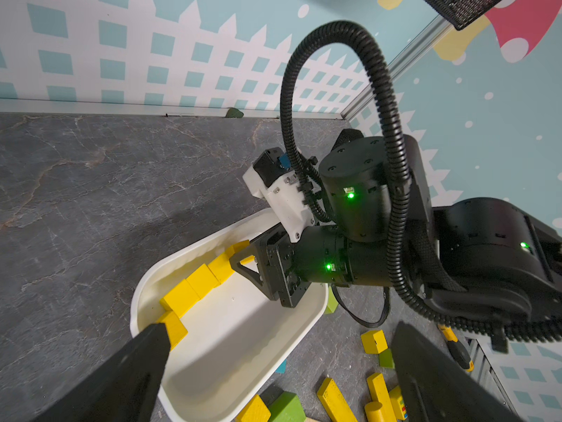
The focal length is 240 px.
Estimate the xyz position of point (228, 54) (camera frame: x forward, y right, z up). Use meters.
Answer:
(0.394, -0.090, 0.251)

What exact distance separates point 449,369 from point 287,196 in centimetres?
18.6

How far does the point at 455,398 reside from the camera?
0.065 m

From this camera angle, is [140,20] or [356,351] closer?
[140,20]

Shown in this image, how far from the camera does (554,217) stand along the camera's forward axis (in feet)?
1.688

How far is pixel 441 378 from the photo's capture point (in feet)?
0.230

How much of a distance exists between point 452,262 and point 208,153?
0.367 meters

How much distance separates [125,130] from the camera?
0.342 m

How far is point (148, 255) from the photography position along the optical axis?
300mm

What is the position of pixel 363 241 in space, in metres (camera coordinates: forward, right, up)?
(0.185, 0.064, -0.022)

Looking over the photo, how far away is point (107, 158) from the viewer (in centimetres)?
31.4

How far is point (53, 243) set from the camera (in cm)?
25.3

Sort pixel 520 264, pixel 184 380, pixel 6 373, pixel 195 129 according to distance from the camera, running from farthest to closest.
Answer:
pixel 195 129 → pixel 184 380 → pixel 6 373 → pixel 520 264

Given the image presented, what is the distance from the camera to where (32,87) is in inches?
11.72

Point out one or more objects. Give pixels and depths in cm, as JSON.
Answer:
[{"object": "white bracket", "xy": [284, 197], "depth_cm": 24.3}]

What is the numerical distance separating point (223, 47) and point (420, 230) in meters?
0.390

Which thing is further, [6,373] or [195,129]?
[195,129]

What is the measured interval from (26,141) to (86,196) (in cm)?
8.7
